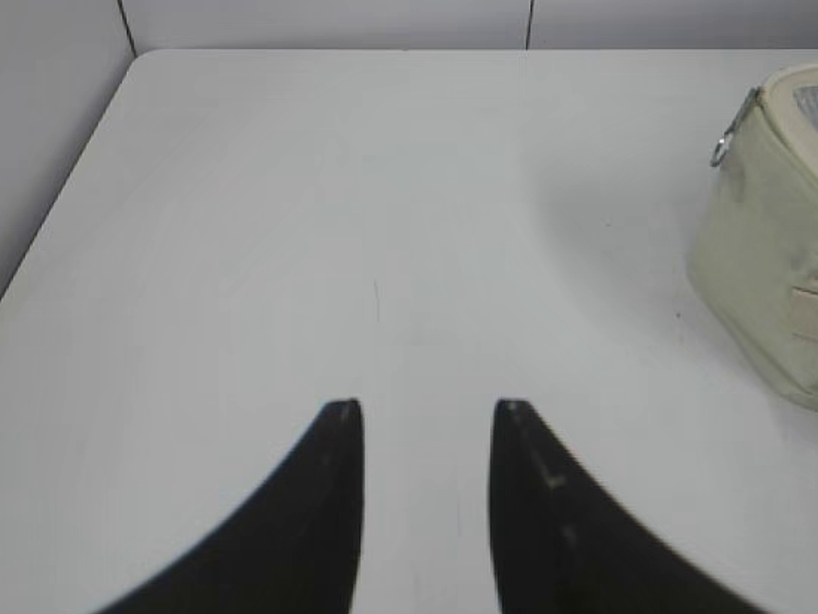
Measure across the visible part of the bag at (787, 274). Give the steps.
Physical size ≈ 18.0 cm
Edges: (787, 69), (787, 398)
Size in pixels = 398 - 69 = 329 px
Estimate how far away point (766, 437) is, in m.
0.40
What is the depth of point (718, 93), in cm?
64.1
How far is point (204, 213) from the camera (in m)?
0.52
